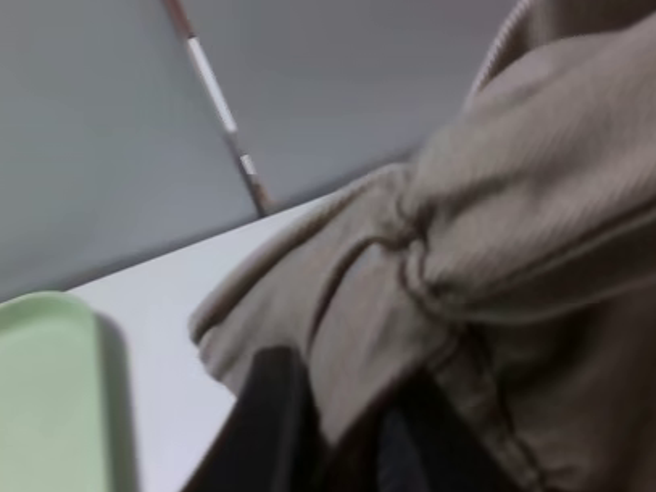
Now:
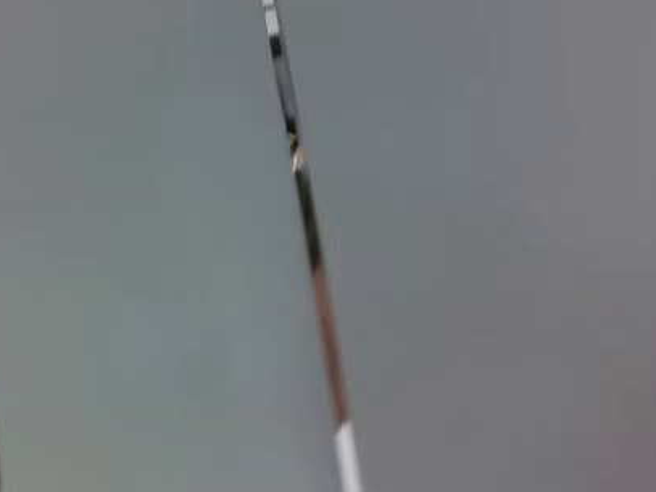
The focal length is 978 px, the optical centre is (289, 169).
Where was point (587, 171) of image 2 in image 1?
out of view
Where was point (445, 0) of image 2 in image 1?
out of view
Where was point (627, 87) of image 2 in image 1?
out of view
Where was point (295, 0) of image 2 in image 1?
out of view
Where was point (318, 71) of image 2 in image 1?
out of view
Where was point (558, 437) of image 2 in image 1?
out of view
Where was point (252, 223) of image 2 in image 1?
out of view
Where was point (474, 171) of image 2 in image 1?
out of view
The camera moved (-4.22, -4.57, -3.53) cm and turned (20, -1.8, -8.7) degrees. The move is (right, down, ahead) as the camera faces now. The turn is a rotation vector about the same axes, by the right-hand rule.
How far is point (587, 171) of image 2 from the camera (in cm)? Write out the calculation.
Match in image 1: out of view, so can't triangulate
Estimated depth ≈ 38.5 cm
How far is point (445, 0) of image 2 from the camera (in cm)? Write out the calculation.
Match in image 1: out of view, so can't triangulate
Estimated depth ≈ 37.1 cm
